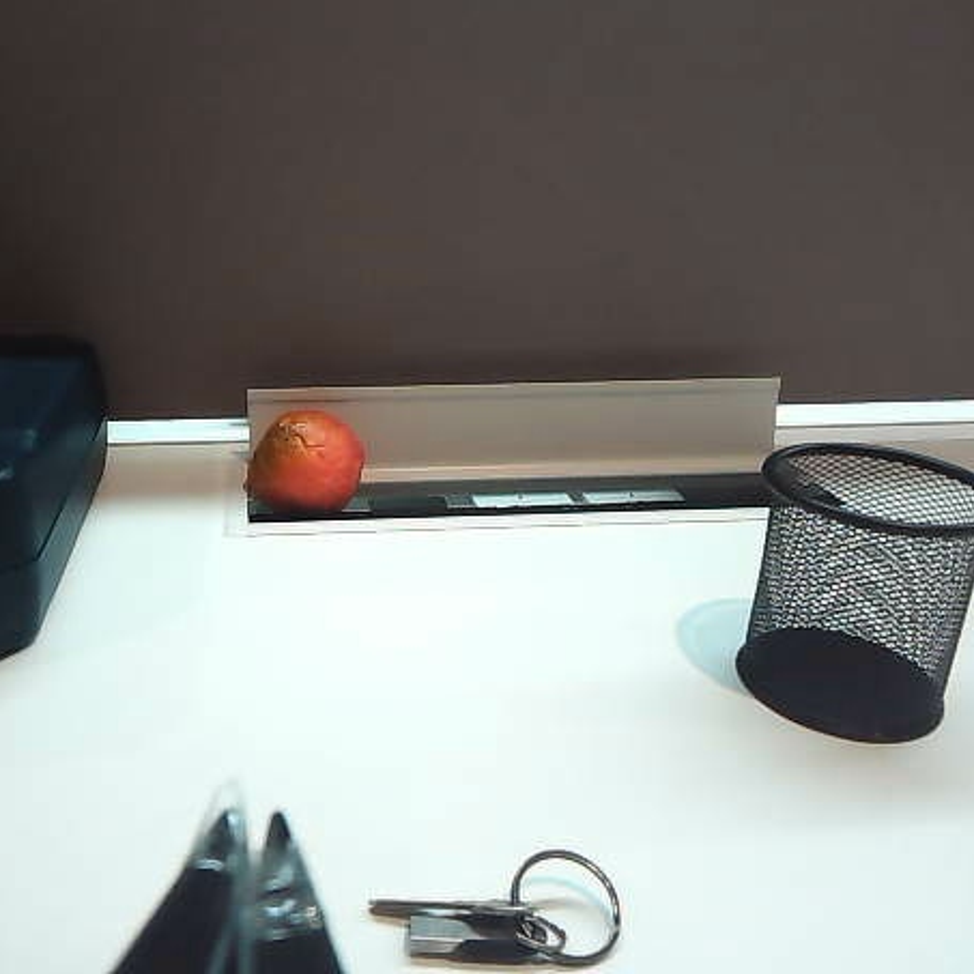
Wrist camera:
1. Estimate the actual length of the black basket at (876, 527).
Around 12.7 cm
